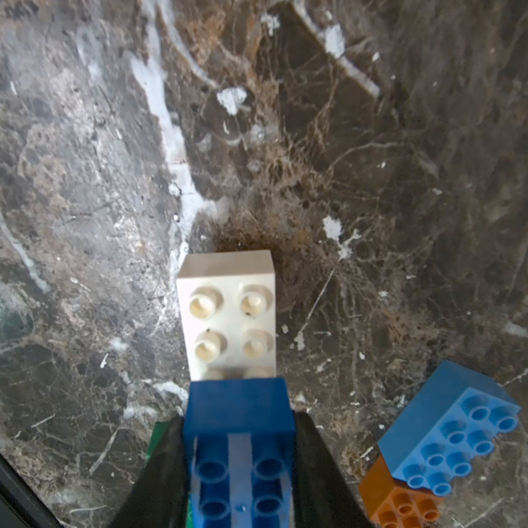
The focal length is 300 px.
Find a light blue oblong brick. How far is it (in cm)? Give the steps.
Pixel: (449, 430)
Edges: (406, 483), (492, 379)
Size in pixels = √((492 − 406)² + (483 − 379)²) = 135 px
Real size ≈ 6.7 cm
Distance = focal length × real size / size in pixels = 300 × 6.7 / 135 = 14.9 cm
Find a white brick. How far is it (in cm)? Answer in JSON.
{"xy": [229, 315], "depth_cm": 9.8}
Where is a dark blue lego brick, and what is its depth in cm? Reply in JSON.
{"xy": [239, 438], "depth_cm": 8.4}
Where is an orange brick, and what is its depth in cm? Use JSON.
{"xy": [398, 502], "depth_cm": 16.4}
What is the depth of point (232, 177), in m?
0.120
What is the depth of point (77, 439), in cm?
17.6
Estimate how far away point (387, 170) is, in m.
0.120
